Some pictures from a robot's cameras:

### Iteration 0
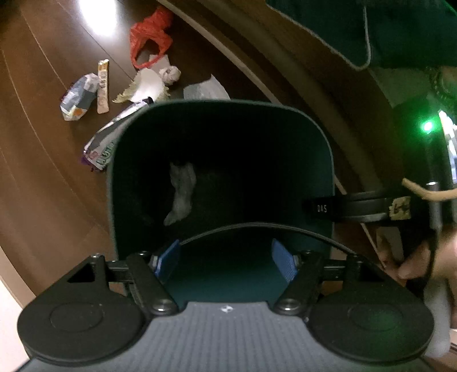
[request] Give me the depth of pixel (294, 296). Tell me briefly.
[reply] Somewhere near 66 millimeters.
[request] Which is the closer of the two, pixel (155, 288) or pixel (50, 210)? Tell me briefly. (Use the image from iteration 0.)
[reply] Going with pixel (155, 288).

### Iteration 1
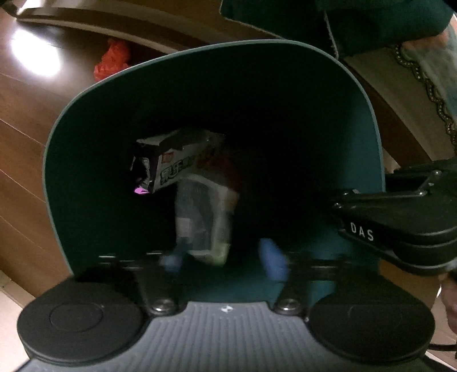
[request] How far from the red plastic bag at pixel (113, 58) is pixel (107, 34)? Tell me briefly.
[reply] Estimated: 134 millimeters.
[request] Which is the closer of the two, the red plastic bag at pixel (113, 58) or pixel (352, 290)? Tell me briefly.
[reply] Should be pixel (352, 290).
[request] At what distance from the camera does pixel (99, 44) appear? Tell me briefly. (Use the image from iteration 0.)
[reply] 381 millimeters from the camera.

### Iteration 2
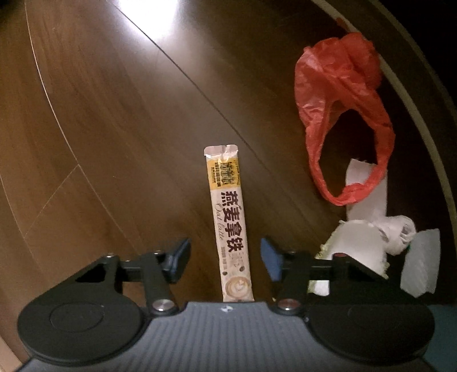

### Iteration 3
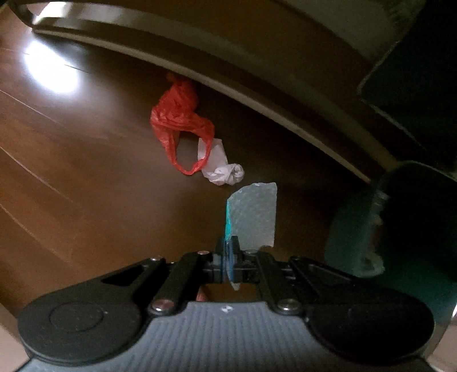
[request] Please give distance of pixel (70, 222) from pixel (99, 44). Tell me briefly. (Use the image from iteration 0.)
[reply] Straight line: 466 millimeters.
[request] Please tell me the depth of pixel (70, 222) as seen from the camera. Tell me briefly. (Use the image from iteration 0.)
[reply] Roughly 396 millimeters from the viewpoint.
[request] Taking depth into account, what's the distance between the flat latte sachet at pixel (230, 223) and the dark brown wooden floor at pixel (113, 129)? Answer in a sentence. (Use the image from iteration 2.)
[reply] It comes to 153 millimeters.
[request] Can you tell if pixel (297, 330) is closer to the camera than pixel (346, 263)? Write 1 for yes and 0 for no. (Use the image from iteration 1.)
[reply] 1
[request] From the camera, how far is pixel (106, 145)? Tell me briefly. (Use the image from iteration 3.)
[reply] About 428 millimeters from the camera.
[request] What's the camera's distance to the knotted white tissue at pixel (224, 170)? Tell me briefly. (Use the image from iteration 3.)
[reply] About 440 millimeters.
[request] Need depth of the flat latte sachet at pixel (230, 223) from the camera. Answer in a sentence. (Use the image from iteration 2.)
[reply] That's 176 millimeters.
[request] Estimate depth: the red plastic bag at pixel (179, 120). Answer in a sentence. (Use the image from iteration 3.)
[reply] That's 420 millimeters.
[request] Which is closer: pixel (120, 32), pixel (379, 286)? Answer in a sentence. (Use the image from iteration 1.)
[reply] Pixel (379, 286) is nearer.
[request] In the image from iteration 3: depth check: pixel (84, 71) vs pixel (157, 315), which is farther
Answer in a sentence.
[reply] My answer is pixel (84, 71).
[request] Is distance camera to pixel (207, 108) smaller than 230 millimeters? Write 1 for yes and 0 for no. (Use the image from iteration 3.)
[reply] 0
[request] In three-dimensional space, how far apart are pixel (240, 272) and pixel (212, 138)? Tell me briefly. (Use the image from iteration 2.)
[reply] Somewhere around 119 millimeters.
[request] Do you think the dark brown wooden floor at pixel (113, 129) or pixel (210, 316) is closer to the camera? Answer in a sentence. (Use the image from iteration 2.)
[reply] Pixel (210, 316) is closer to the camera.
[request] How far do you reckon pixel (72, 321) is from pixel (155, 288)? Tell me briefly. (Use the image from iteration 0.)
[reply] Somewhere around 34 millimeters.
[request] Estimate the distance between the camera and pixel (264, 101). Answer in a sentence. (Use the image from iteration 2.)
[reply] I'd estimate 191 millimeters.
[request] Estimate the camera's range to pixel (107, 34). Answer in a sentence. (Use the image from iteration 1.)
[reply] The camera is 431 millimeters from pixel (107, 34).
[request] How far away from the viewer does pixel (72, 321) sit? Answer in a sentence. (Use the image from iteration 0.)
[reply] It's roughly 42 millimeters from the lens.
